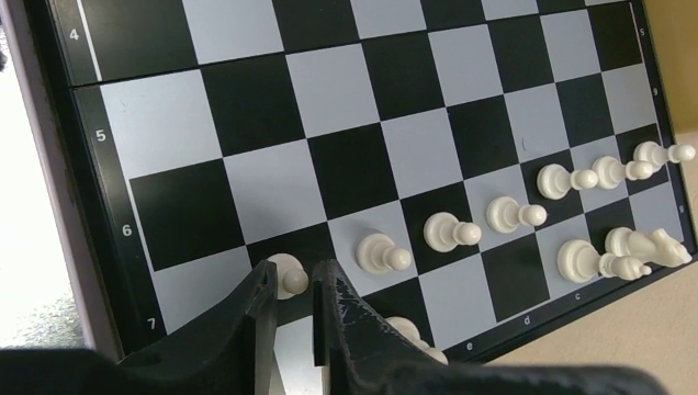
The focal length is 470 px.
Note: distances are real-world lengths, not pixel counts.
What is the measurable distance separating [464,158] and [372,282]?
66 mm

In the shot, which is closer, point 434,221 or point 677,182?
point 434,221

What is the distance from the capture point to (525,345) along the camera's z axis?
0.754 feet

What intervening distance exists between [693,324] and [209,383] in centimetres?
31.3

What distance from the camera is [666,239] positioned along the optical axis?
0.209 m

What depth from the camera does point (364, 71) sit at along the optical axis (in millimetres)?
184

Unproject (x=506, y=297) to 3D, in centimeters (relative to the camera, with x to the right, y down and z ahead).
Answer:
(6.8, 4.3, 20.7)

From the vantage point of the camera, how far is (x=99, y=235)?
0.146 metres

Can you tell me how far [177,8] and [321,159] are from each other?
72 millimetres

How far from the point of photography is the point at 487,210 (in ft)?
0.666

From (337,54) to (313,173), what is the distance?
4.7cm

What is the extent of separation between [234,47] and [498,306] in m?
0.150

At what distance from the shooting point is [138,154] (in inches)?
5.93

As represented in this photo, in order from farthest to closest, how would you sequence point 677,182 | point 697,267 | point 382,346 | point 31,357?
point 697,267 → point 677,182 → point 382,346 → point 31,357

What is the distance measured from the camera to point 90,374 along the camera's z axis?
34 mm

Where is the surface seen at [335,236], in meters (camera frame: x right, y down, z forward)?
(-0.005, 0.014, 0.177)

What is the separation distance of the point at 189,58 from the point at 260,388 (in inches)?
4.35

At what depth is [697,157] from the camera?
11.30 inches

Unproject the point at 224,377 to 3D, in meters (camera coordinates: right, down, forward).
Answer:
(-0.018, 0.026, 0.066)

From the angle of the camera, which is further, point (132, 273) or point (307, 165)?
point (307, 165)

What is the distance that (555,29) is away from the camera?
0.734 feet

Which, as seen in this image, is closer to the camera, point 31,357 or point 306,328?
point 31,357

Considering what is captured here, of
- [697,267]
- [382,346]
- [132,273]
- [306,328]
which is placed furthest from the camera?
[697,267]
